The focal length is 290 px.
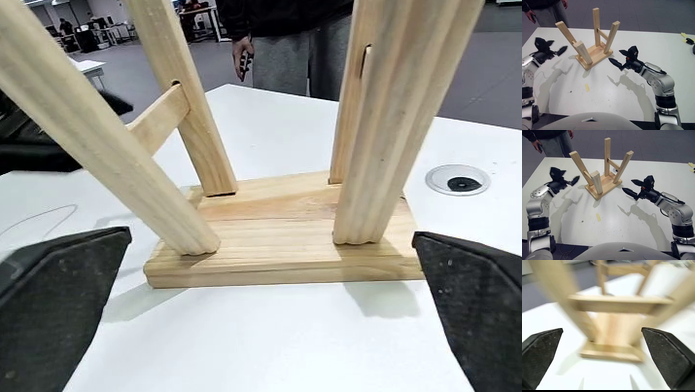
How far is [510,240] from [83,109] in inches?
12.26

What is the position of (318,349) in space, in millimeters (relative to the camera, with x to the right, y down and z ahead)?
(39, 103, 192)

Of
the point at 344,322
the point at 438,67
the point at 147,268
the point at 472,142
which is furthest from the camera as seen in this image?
the point at 472,142

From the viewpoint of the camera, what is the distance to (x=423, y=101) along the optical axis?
0.149 meters

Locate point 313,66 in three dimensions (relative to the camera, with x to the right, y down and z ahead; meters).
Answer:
(0.172, -0.420, 0.989)

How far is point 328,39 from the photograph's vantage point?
929 mm

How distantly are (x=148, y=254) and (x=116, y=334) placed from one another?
9.0 cm

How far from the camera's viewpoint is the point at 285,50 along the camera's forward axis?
36.84 inches

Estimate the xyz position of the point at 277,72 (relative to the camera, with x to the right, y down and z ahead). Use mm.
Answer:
(54, -390, 966)

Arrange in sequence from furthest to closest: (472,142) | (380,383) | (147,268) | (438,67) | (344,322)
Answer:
(472,142), (147,268), (344,322), (380,383), (438,67)

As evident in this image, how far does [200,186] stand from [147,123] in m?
0.154

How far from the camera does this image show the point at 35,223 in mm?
421

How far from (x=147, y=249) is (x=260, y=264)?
0.147m

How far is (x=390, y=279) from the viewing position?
221 mm

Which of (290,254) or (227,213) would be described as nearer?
(290,254)

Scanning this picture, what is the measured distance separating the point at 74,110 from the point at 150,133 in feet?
0.198

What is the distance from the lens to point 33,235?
1.294 feet

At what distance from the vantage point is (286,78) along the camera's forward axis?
972mm

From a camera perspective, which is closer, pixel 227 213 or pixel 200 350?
pixel 200 350

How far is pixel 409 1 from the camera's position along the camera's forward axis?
121 mm

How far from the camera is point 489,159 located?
1.051ft

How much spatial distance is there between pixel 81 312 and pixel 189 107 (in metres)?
0.225

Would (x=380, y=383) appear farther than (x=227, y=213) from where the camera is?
No
